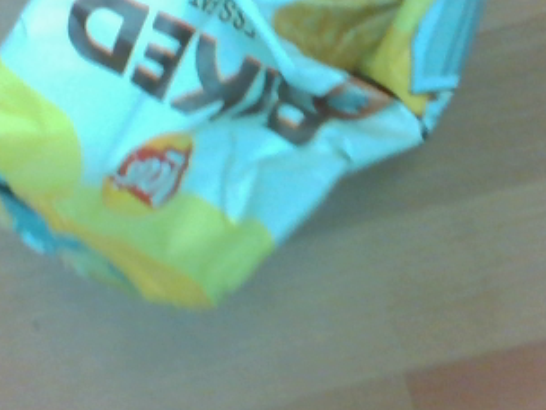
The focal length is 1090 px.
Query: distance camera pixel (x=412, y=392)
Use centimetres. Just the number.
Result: 30.7
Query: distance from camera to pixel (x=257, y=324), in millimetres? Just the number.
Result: 305
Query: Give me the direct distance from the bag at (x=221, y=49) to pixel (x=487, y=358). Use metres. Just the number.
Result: 0.113
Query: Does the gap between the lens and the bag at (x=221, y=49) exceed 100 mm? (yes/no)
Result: yes
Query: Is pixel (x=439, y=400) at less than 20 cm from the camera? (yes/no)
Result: no
